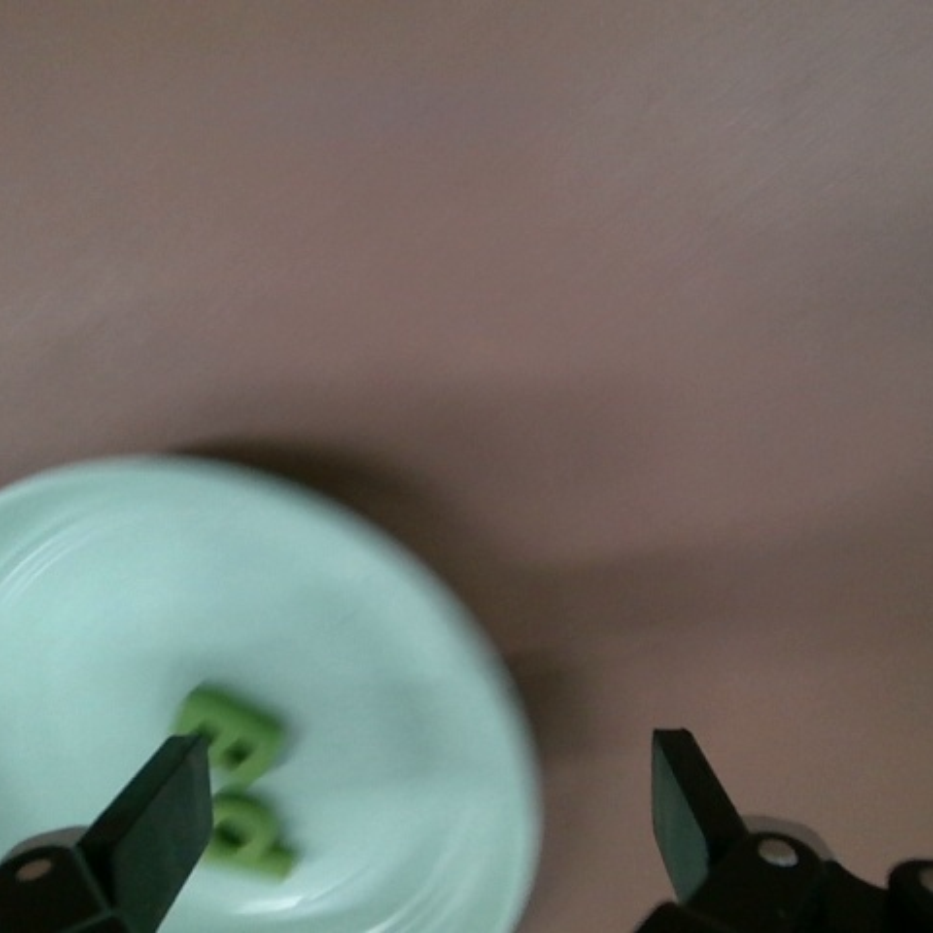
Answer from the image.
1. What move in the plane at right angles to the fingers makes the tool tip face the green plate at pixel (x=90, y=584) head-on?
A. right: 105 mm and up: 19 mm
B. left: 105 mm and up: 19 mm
B.
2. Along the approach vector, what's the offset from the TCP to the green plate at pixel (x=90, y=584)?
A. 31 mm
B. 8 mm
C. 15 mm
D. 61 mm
D.
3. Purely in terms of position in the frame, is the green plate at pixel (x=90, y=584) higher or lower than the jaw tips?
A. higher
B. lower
A.
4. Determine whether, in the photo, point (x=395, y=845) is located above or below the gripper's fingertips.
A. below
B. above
A.
